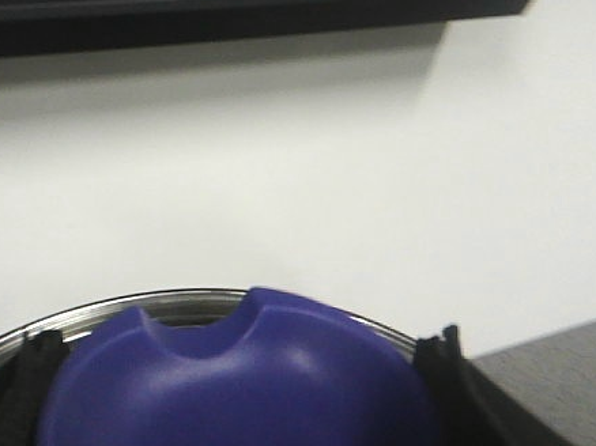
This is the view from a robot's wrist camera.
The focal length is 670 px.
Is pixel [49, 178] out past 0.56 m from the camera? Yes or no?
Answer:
No
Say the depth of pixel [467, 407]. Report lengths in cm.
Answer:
About 9.4 cm
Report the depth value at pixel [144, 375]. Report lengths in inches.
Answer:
About 4.0 in
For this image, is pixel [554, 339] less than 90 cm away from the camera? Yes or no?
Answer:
Yes
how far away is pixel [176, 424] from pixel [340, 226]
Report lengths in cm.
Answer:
About 38.9 cm
